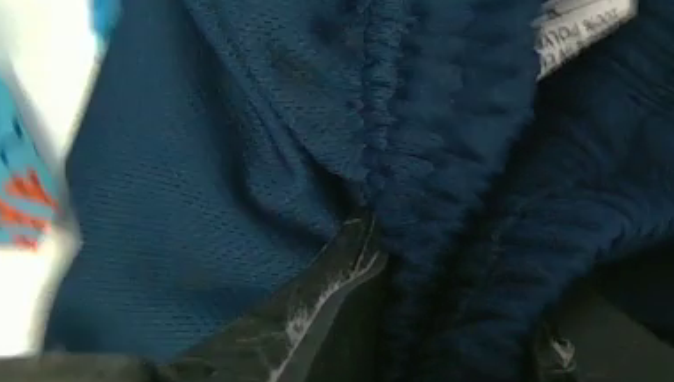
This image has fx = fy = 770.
Note to self: check how much farther the spot at (47, 157) is from the camera than the spot at (478, 281). Roughly is fine. Answer: 0.21m
How far is the spot at (23, 121) from where the picture was taken? Roughly is fine. Answer: 0.31m
0.2m — is the spot at (616, 320) closer than that to the camera? Yes or no? Answer: yes
dist the spot at (47, 157) to the spot at (478, 281)? Roughly is fine. Answer: 0.25m
